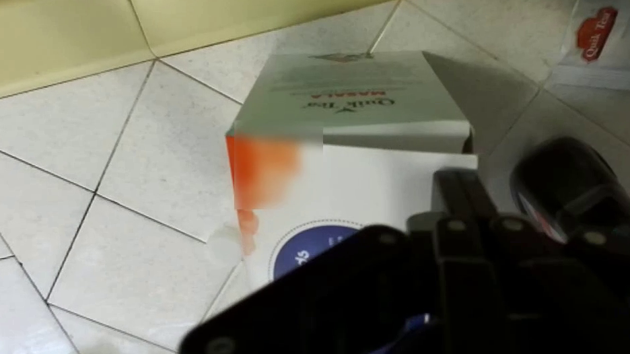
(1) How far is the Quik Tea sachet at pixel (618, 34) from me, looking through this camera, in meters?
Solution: ~0.279 meters
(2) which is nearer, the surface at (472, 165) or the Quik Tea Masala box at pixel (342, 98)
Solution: the surface at (472, 165)
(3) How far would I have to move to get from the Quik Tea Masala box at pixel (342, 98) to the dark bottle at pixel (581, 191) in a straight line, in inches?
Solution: ~5.8 inches
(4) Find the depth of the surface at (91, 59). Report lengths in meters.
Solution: ~0.306 meters
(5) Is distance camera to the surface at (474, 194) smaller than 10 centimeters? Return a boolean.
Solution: false
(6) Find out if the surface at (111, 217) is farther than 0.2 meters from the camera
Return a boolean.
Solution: true
